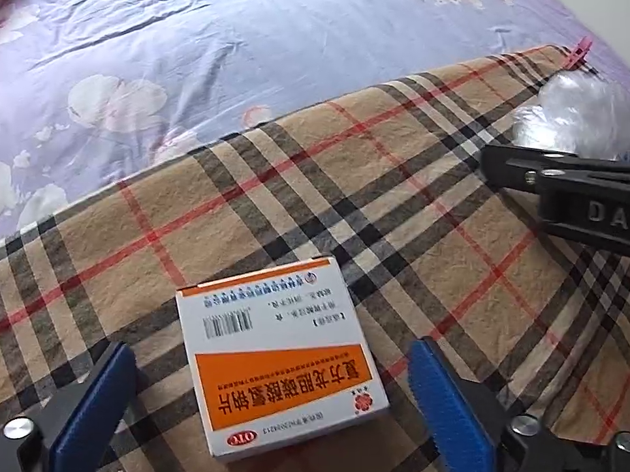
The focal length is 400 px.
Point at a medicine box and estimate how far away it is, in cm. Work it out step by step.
Position in the image: (279, 360)
Edges: (192, 377), (364, 336)
Span in pixels = √((364 - 192)² + (377 - 336)²) = 177 px
Real span ≈ 5.0 cm
Distance = focal length · real span / span in pixels = 400 · 5.0 / 177 = 11.3 cm
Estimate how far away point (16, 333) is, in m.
0.118
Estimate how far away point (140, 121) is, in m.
0.496
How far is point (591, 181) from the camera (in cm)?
9.1
